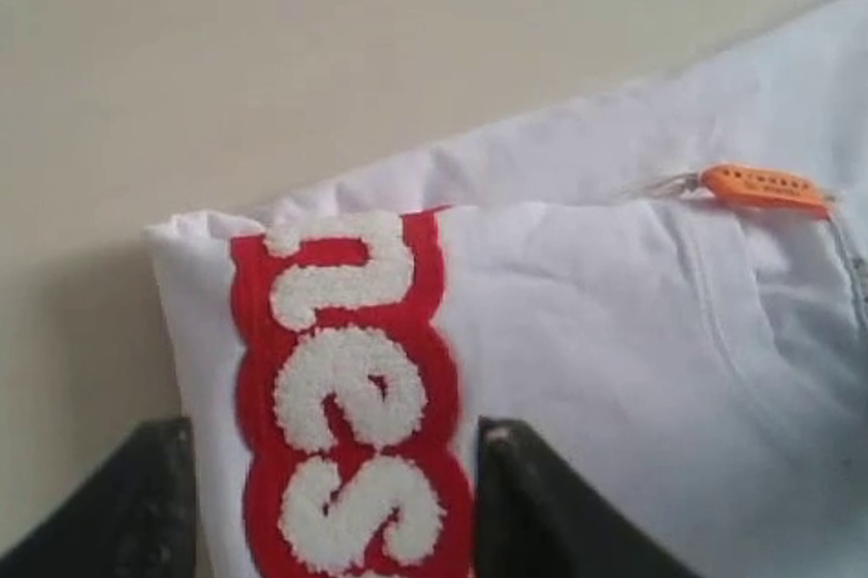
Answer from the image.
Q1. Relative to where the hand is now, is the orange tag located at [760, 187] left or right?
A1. right

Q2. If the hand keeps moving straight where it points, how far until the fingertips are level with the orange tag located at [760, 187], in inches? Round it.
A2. 8 inches

